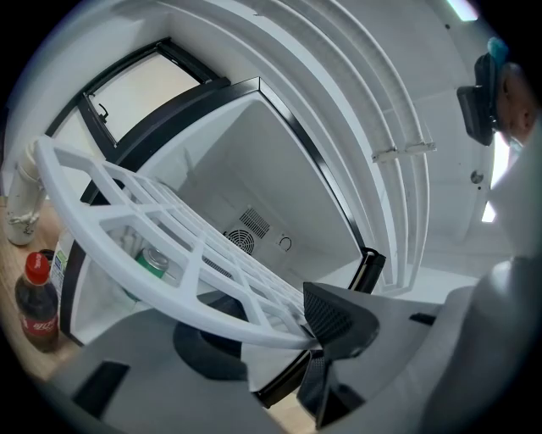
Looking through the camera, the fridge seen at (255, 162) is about 9 in away.
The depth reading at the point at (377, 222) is 44 in.
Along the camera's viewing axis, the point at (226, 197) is 12 in out.
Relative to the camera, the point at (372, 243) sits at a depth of 47 in.
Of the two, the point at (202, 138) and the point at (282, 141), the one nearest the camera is the point at (202, 138).
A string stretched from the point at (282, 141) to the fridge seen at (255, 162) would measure 3 in.
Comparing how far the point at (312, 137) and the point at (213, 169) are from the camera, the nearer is the point at (213, 169).
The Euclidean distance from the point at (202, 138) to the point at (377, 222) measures 61 in.
